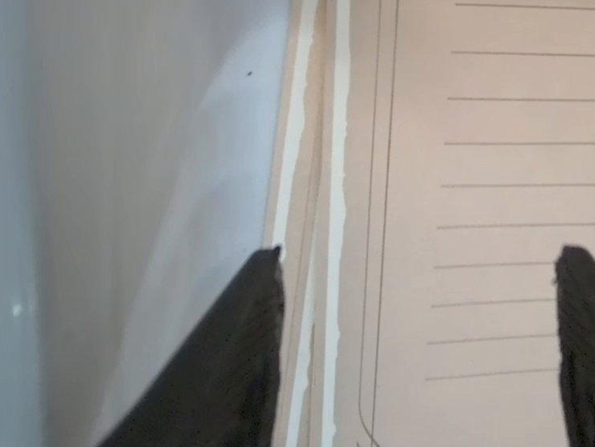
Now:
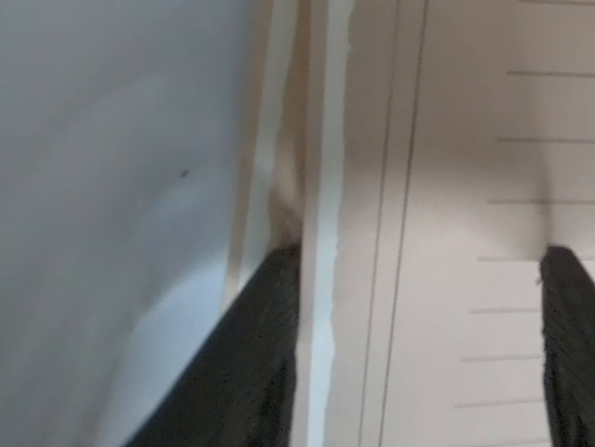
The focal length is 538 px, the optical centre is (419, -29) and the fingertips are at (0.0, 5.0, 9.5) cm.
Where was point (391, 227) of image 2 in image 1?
[383, 112]
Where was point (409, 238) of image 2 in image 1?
[395, 122]
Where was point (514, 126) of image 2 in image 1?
[463, 42]
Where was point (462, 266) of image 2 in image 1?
[433, 148]
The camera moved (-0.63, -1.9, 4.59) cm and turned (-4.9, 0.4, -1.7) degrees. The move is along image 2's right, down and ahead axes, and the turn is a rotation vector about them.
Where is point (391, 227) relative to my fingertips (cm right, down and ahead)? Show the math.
Match in image 1: (383, 112)
Lens distortion: small
Corrected for the turn = (383, 112) rotated by (4.9, -0.4, 1.7) degrees = (376, 63)
Parallax in y = 63 - 227 = -164 px
Pixels from centre = 63 - (-29) = 92 px
Depth = (focal length × move down - pixels from centre × move ahead) / parallax = (538 × (-1.9) - 92 × 4.59) / (-164) = (-1022.2 - 422.28) / (-164) = -1444.48 / (-164) = 8.8 cm
Right of the camera ≈ -0.5 cm
Down from the camera ≈ 3.9 cm
Offset = (right, down, depth) - fingertips = (-0.5, 3.9, 8.8) - (0.0, 5.0, 9.5) = (-0.5, -1.1, -0.7) cm
Is that point where the fingertips would close? maybe
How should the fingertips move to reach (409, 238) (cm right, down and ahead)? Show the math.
Match in image 1: (395, 122)
Lens distortion: small
Corrected for the turn = (395, 122) rotated by (4.9, -0.4, 1.7) degrees = (388, 73)
Parallax in y = 73 - 238 = -165 px
Pixels from centre = 73 - (-29) = 102 px
Depth = (focal length × move down - pixels from centre × move ahead) / parallax = (538 × (-1.9) - 102 × 4.59) / (-165) = (-1022.2 - 468.18) / (-165) = -1490.38 / (-165) = 9.0 cm
Right of the camera ≈ -0.2 cm
Down from the camera ≈ 4.2 cm
Offset = (right, down, depth) - fingertips = (-0.2, 4.2, 9.0) - (0.0, 5.0, 9.5) = (-0.2, -0.8, -0.5) cm
Is that point where the fingertips would close? yes
